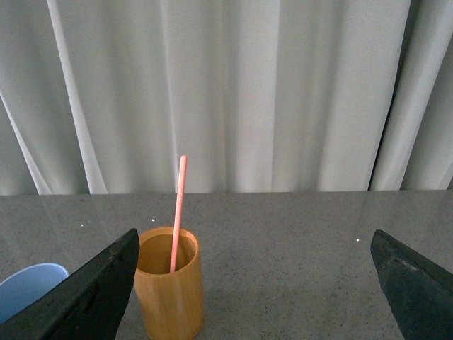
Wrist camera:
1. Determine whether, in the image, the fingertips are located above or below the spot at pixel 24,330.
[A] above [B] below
[A] above
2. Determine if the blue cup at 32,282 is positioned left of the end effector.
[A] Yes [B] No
[A] Yes
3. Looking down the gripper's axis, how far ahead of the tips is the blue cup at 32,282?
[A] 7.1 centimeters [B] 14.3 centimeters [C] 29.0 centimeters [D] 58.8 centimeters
[B] 14.3 centimeters
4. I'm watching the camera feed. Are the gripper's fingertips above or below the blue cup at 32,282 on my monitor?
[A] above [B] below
[A] above
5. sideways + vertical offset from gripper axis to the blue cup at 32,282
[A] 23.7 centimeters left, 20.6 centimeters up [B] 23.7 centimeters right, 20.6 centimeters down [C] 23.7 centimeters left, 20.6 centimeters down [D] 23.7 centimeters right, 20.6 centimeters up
[C] 23.7 centimeters left, 20.6 centimeters down
